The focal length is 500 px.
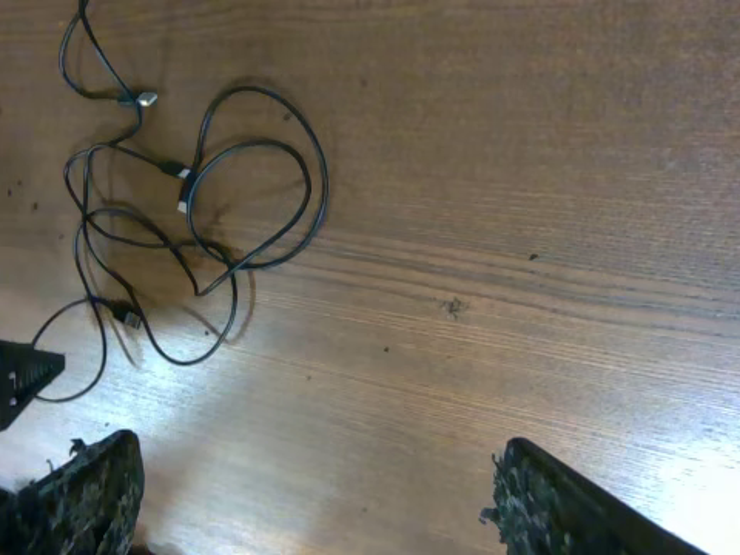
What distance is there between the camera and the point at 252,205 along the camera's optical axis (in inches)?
14.28

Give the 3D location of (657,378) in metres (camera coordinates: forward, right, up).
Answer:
(0.297, 0.162, -0.057)

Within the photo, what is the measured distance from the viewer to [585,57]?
0.902 ft

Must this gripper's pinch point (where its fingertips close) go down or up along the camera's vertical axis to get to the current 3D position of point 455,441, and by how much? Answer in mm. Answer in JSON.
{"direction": "down", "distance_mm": 78}

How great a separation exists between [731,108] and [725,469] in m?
0.20

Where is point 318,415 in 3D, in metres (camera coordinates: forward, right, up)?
(0.382, -0.040, -0.106)

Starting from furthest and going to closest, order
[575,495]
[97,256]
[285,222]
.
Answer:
[97,256] → [285,222] → [575,495]

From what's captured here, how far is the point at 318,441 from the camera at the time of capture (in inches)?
15.26

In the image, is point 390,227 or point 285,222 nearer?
point 390,227

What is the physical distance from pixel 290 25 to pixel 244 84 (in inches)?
2.01

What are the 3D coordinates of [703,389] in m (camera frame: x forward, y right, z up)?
(0.291, 0.183, -0.062)

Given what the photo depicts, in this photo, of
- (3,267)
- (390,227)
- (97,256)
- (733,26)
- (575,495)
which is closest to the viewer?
(575,495)

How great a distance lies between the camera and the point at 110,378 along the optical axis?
457 mm

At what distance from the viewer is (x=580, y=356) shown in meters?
0.31

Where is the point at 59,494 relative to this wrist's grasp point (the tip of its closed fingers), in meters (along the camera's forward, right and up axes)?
(-0.031, -0.033, 0.005)

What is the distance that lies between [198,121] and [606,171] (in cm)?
27.6

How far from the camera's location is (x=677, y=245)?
0.28 meters

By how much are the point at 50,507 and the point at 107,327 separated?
433mm

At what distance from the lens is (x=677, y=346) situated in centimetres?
29.0

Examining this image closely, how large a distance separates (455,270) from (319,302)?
101 mm

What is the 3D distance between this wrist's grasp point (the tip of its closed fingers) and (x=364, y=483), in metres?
0.31

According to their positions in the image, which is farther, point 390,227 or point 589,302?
point 390,227

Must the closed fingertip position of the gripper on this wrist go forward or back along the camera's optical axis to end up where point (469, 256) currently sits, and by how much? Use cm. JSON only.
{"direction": "forward", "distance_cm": 22.4}

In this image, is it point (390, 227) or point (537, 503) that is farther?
point (390, 227)

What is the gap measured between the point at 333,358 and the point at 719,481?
24.0 centimetres

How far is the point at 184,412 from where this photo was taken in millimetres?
432

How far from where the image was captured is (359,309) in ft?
1.15
